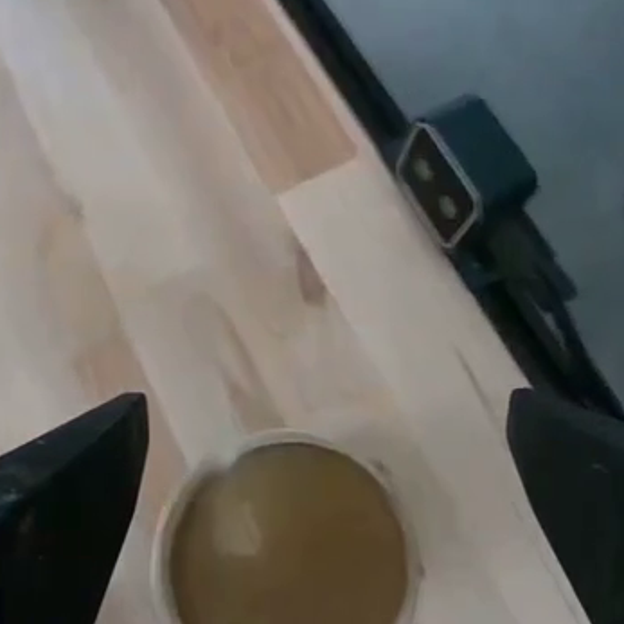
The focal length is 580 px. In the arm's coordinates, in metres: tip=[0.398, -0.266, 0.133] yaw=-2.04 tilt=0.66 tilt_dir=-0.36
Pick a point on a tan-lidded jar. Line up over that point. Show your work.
Tan-lidded jar: pixel (288, 534)
Where the gripper would land: (322, 461)
Offset right in the image ≈ -0.008 m
Offset up in the image ≈ -0.022 m
Image right, in the arm's axes = (cos(yaw), sin(yaw)) = (cos(-2.04), sin(-2.04)) = (-0.452, -0.892)
Image up, in the arm's axes = (-sin(yaw), cos(yaw)) = (0.892, -0.452)
Move = offset right * image right + offset up * image up = -0.008 * (-0.452, -0.892) + (-0.022) * (0.892, -0.452) = (-0.016, 0.017) m
Goal = tip + move = (0.398, -0.266) + (-0.016, 0.017) = (0.382, -0.249) m
Length of the move = sqrt((-0.016)^2 + 0.017^2) = 0.023 m
Lined up before moving (within 0.02 m)? 0.023 >= 0.02, so no
